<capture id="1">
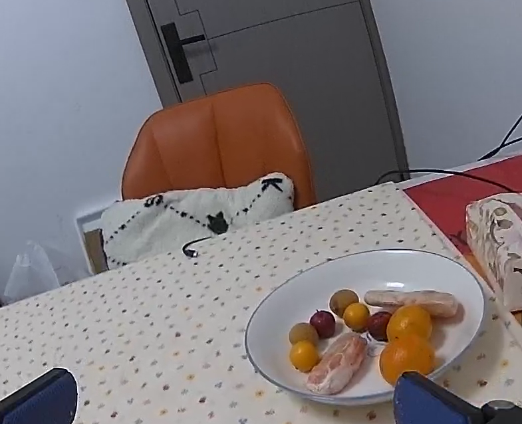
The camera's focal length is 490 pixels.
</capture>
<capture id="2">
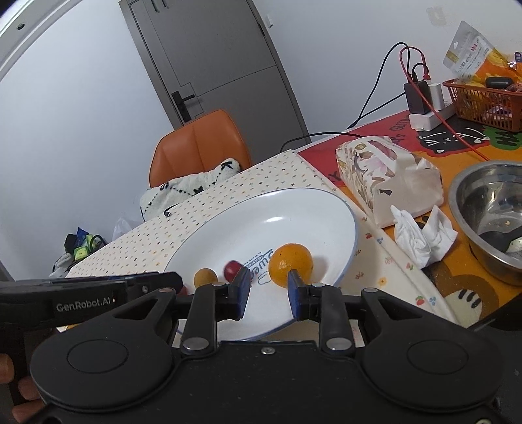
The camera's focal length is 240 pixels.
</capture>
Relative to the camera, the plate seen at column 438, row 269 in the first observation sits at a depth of 439 mm.
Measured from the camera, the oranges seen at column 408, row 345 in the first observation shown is 341 mm away.
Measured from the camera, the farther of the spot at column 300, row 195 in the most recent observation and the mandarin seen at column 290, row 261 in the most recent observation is the spot at column 300, row 195 in the most recent observation.
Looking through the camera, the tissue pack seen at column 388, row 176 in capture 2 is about 209 mm away.
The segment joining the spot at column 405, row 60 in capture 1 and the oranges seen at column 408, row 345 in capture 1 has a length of 1556 mm.
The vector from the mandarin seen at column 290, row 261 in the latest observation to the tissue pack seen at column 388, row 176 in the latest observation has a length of 122 mm.
